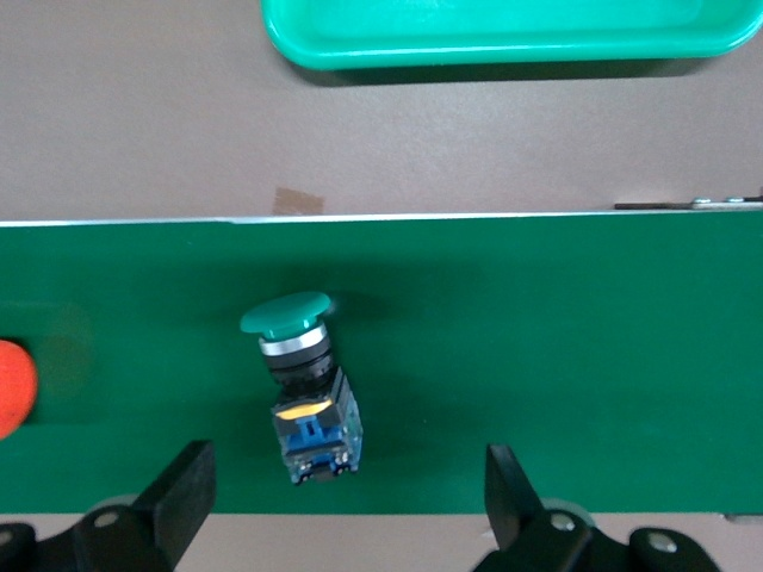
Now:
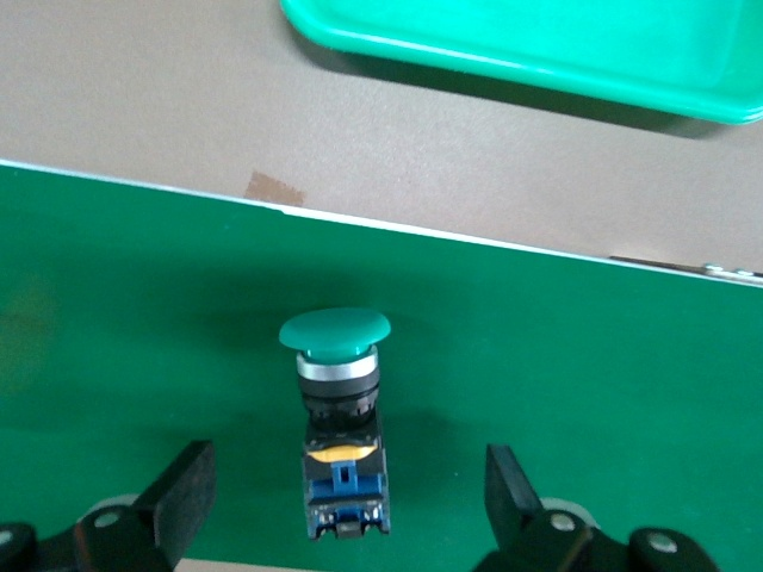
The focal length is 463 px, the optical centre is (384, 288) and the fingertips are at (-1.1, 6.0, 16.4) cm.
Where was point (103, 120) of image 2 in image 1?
[148, 169]
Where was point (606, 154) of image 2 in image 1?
[595, 108]
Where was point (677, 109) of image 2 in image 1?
[654, 53]
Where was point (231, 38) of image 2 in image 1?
[238, 77]
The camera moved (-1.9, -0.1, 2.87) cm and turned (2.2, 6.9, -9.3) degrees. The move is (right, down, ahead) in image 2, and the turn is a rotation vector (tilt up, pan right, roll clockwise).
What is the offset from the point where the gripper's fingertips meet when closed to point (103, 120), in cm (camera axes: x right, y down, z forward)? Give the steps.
In image 1: (148, 169)
Lens distortion: small
With the camera's turn undone = (148, 169) rotated by (-2.2, -6.9, 9.3) degrees = (99, 137)
Disparity in y = 137 - 120 = 17 px
Pixels from centre = 137 - 288 = -151 px
Depth = (focal length · move down - pixels from centre · move ahead) / disparity = (463 · (-0.1) - (-151) · 2.87) / 17 = (-46.3 - (-433.37)) / 17 = 387.07 / 17 = 22.8 cm
Right of the camera ≈ -14.0 cm
Down from the camera ≈ -8.3 cm
From the fingertips = (right, down, depth) - fingertips = (-14.0, -8.3, 22.8) - (-1.1, 6.0, 16.4) = (-12.9, -14.3, 6.4) cm
Would the fingertips close on that exact spot? no
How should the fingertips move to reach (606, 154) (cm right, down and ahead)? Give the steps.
In image 1: (595, 108)
Lens distortion: small
With the camera's turn undone = (595, 108) rotated by (-2.2, -6.9, 9.3) degrees = (552, 166)
Disparity in x = 552 - 606 = -54 px
Pixels from centre = 552 - 384 = 168 px
Depth = (focal length · move right - pixels from centre · move ahead) / disparity = (463 · (-1.9) - 168 · 2.87) / (-54) = (-879.7 - 482.16) / (-54) = -1361.86 / (-54) = 25.2 cm
Right of the camera ≈ 12.2 cm
Down from the camera ≈ -7.4 cm
From the fingertips = (right, down, depth) - fingertips = (12.2, -7.4, 25.2) - (-1.1, 6.0, 16.4) = (13.3, -13.4, 8.8) cm
Would the fingertips close on that exact spot? no
